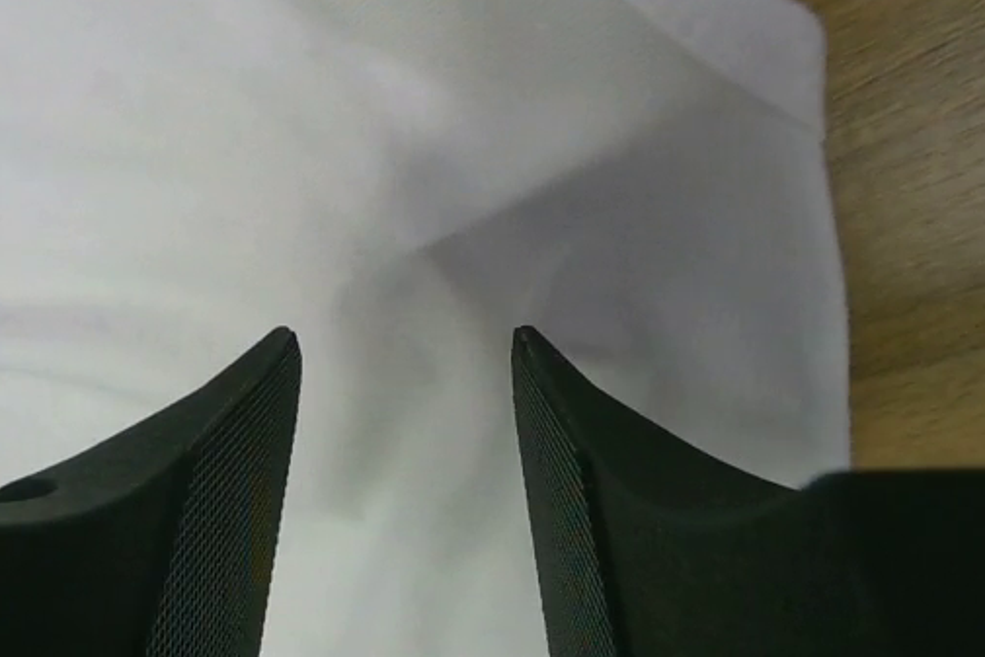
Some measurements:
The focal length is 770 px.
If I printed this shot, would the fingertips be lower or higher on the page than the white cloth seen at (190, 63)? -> Lower.
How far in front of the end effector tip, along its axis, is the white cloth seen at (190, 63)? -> 2.3 inches.
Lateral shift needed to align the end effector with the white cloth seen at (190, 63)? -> 1.9 inches left.
